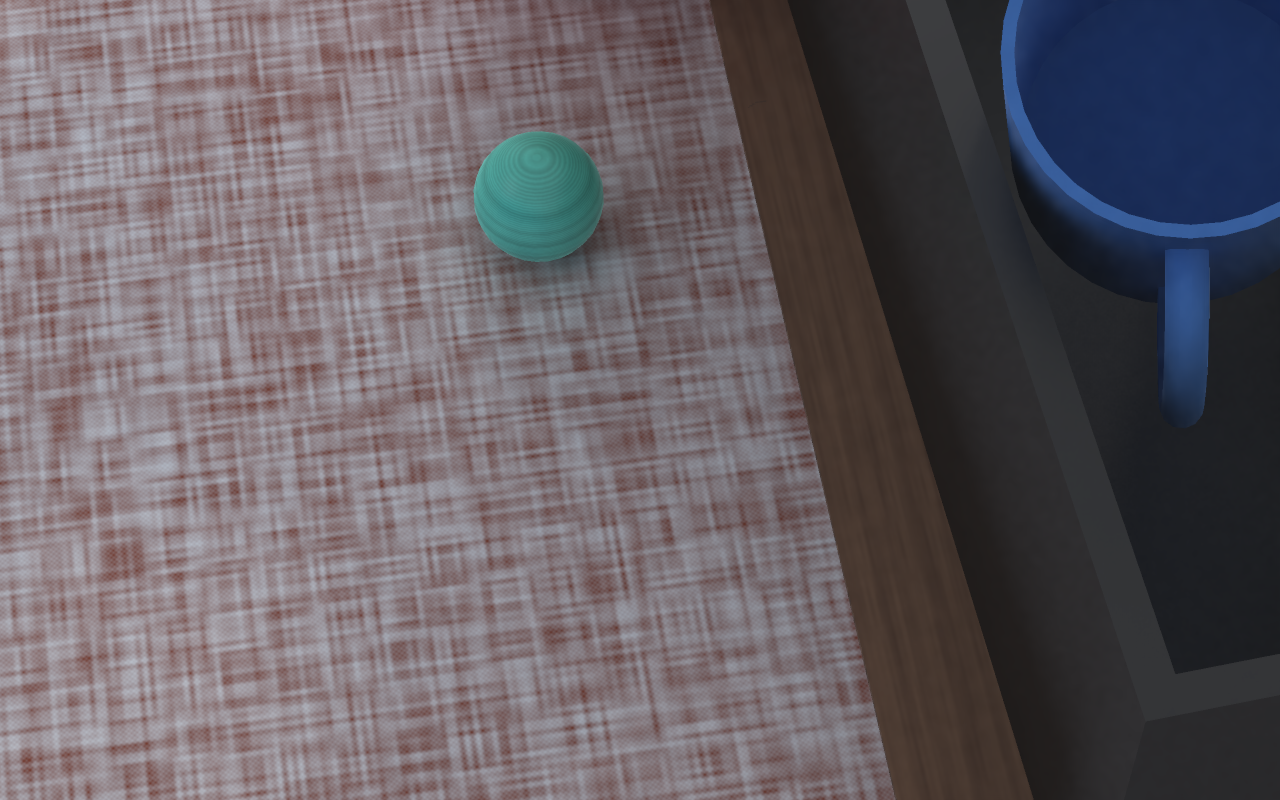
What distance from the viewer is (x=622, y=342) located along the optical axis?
878mm

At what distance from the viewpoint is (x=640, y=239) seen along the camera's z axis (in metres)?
0.90

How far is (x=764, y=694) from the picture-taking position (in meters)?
0.82

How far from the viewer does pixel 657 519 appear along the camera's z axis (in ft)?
2.79

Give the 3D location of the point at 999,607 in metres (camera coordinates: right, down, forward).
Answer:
(0.087, 0.050, 0.803)

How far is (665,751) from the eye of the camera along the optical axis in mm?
813

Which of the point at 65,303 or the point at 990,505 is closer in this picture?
the point at 990,505

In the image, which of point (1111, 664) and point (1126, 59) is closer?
point (1111, 664)

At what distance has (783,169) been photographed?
0.91m

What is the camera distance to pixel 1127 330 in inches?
34.40

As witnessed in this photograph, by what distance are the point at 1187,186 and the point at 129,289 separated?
0.28 metres

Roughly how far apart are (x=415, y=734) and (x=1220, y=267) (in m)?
0.23

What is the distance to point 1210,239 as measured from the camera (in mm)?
729

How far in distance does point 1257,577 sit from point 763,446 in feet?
0.43

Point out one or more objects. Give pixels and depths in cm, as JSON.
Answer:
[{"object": "mug", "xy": [1151, 152], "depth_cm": 83.7}]

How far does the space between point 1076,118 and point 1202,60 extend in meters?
0.04

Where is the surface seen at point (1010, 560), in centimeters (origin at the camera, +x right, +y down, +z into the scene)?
(8.7, 3.8, 78.1)

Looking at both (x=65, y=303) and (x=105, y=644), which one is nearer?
(x=105, y=644)
